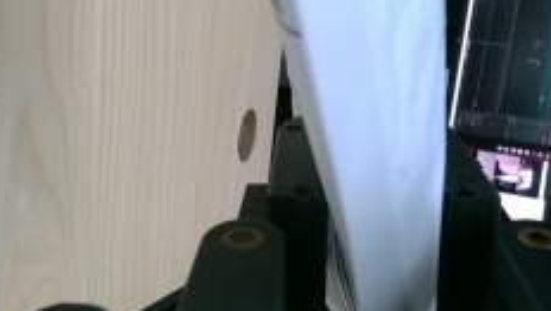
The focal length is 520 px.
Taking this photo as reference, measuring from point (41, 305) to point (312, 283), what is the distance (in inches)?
7.75

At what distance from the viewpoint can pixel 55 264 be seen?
0.243 m

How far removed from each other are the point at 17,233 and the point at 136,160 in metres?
0.085

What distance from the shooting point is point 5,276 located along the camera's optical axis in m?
0.216

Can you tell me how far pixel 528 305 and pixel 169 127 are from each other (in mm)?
282

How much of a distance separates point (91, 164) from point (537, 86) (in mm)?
1922

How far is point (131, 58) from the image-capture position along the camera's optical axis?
0.270 meters

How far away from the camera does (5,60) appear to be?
7.59 inches

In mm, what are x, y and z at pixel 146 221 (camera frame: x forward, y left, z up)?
(317, 76, -39)

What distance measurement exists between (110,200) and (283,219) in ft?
0.702

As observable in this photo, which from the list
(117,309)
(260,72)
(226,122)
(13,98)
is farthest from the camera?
(260,72)

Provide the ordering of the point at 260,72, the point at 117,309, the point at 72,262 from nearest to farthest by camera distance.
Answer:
the point at 72,262, the point at 117,309, the point at 260,72

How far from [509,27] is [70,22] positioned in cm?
190.2

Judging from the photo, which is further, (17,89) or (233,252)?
(17,89)

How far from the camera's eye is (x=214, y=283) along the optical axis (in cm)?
6.6

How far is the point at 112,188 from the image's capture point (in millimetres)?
276

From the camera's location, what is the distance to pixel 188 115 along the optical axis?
0.345 m

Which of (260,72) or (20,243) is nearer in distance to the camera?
(20,243)

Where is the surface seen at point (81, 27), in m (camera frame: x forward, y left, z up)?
(0.229, 0.084, 0.056)

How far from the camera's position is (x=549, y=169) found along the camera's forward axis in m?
1.725

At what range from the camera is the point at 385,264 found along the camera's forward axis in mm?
71

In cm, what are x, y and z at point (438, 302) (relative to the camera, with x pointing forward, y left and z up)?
(8.1, -2.6, -2.3)

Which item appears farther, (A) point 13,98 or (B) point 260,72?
(B) point 260,72
